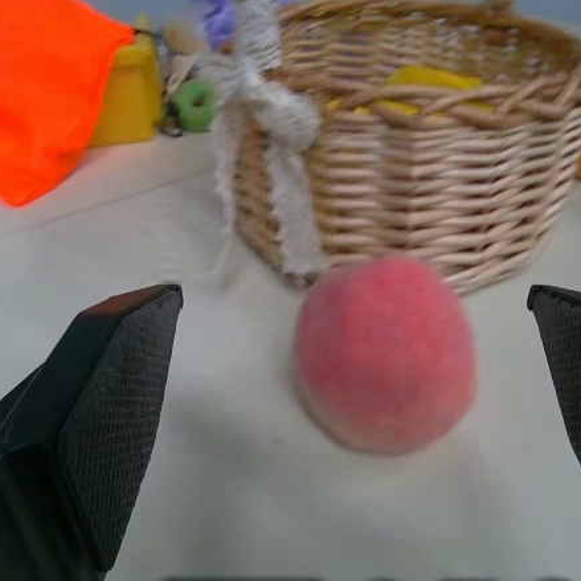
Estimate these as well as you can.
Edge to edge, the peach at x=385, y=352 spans 2.5 in.
